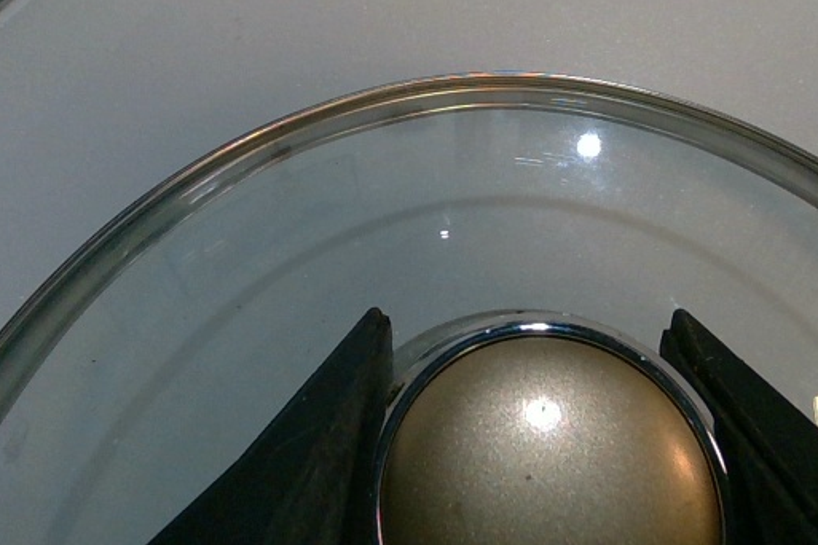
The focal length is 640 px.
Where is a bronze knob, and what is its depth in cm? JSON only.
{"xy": [547, 459], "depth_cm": 7.4}
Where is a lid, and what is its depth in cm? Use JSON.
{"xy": [501, 190], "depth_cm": 19.5}
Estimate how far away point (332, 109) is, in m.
0.169
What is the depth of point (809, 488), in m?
0.064
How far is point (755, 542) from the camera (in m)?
0.070
